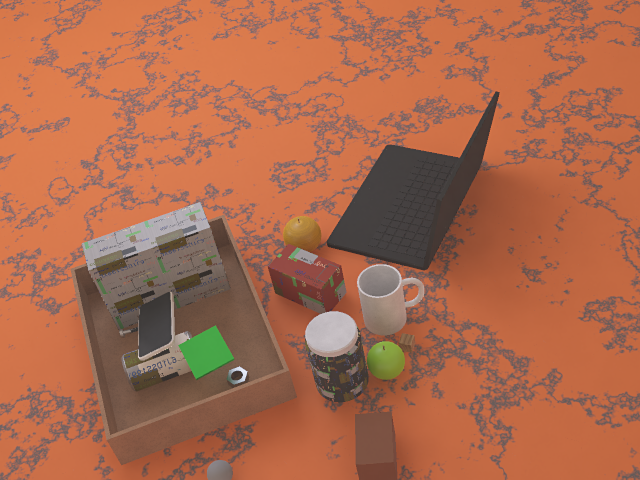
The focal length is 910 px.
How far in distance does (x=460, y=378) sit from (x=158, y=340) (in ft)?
1.640

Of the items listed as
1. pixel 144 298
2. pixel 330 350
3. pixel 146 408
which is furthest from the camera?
pixel 144 298

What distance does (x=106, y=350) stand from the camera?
1.624 m

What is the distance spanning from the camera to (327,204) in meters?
1.806

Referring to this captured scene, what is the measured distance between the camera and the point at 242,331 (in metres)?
1.607

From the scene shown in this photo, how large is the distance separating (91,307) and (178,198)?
12.26 inches

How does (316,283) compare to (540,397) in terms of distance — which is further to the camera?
(316,283)

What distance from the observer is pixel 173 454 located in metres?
1.454

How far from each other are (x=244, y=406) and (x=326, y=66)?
37.93 inches

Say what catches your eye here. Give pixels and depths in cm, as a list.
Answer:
- jar (336, 356): 139.0 cm
- nut (235, 374): 153.2 cm

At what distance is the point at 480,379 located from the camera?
146.5 cm

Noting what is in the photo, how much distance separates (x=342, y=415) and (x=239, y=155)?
2.334 feet

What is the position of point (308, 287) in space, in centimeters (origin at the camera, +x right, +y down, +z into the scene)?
(-2.0, 8.2, 157.2)

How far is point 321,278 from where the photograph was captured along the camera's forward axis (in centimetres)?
157.0

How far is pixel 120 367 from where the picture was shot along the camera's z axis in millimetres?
1592

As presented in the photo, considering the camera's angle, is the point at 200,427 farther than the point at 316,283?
No

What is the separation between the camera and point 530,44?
2076 mm

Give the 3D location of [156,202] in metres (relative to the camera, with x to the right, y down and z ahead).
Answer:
(-0.339, -0.078, 1.889)
